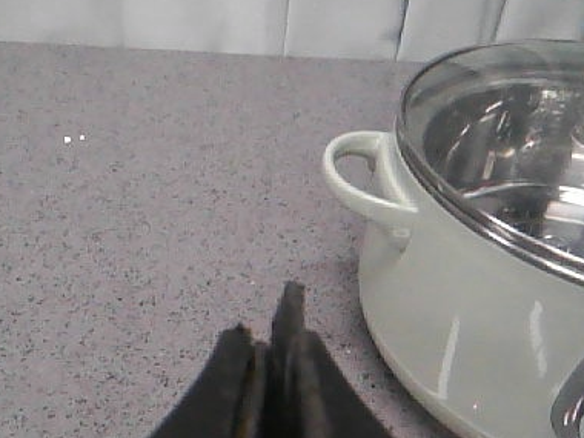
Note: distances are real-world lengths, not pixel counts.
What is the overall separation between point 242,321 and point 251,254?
0.210 ft

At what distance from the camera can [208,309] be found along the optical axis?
451 mm

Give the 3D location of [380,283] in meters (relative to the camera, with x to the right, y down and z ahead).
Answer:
(0.045, 0.033, 0.387)

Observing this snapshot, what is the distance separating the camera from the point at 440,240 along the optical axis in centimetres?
33.1

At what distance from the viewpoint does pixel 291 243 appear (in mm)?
509

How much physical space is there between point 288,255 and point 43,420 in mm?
188

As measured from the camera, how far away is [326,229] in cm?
52.5

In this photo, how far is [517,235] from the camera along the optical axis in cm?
30.2

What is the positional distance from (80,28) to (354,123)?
289 millimetres

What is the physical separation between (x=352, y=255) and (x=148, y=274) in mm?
135

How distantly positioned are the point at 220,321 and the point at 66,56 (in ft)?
1.268

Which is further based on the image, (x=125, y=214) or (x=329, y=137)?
(x=329, y=137)

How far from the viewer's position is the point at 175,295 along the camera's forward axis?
18.06 inches

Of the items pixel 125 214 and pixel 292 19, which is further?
pixel 292 19

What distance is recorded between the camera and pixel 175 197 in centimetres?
54.3

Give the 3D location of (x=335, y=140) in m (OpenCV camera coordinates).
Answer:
(0.022, -0.040, 0.383)

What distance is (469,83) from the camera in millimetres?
430

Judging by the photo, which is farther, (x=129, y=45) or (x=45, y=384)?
(x=129, y=45)

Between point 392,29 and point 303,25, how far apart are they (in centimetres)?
8.8

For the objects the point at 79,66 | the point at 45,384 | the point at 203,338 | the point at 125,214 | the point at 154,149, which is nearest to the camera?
the point at 45,384

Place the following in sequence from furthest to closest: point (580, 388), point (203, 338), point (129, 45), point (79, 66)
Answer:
point (129, 45) → point (79, 66) → point (203, 338) → point (580, 388)

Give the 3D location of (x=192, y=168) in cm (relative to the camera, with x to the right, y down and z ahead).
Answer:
(-7.6, -3.9, 57.5)

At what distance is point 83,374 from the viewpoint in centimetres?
40.4
